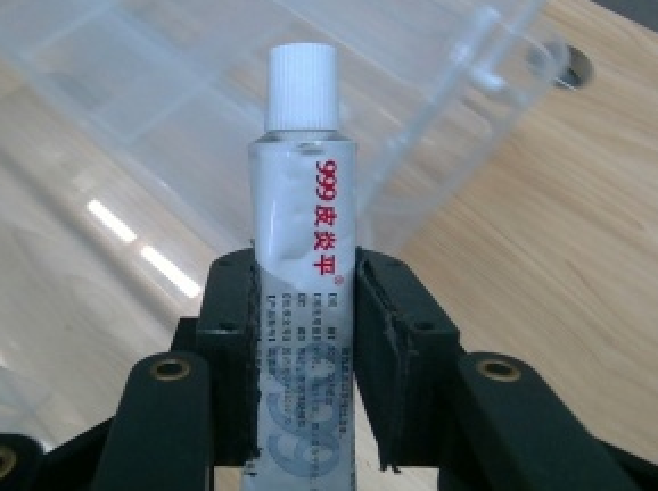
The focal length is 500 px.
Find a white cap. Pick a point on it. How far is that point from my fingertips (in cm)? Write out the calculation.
Where the fingertips would meet: pixel (302, 287), depth: about 11.2 cm
White cap: pixel (301, 80), depth: about 9.1 cm
Ahead = object depth - fingertip depth = 9.1 - 11.2 = -2.1 cm
Right of the fingertips: about -0.2 cm
Down from the fingertips: about -3.9 cm
Distance = sqrt(ahead^2 + right^2 + down^2) = sqrt((-2.1)^2 + (-0.2)^2 + (-3.9)^2) = 4.4 cm
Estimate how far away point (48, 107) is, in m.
0.382
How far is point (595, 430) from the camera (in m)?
0.277
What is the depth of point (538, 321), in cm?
30.5
